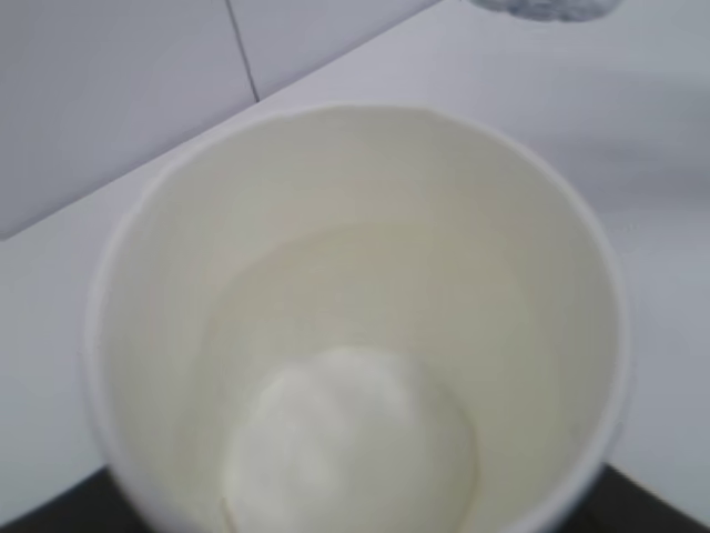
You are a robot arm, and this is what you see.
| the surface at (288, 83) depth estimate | 526 mm |
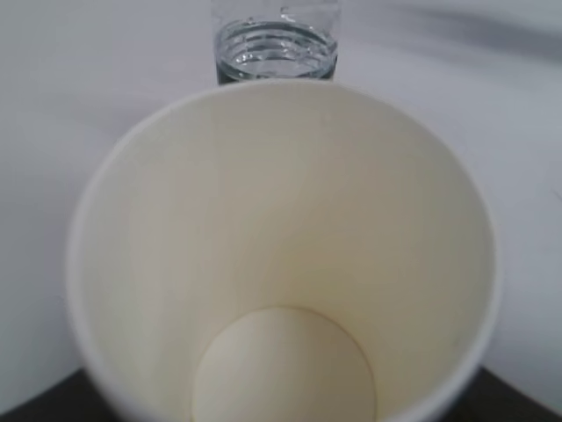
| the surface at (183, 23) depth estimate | 381 mm |
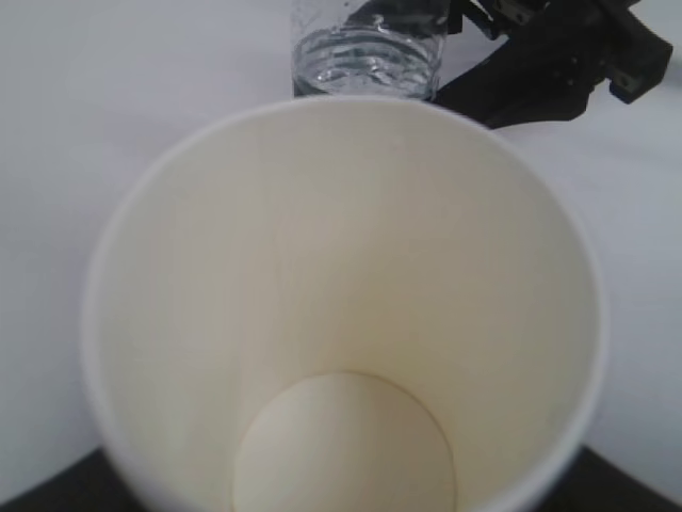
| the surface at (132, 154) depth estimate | 283 mm |
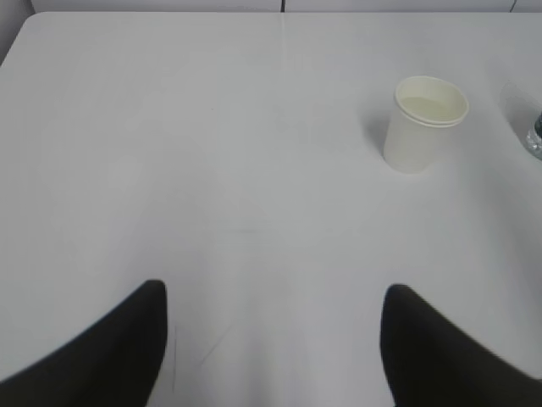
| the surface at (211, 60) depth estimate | 579 mm |
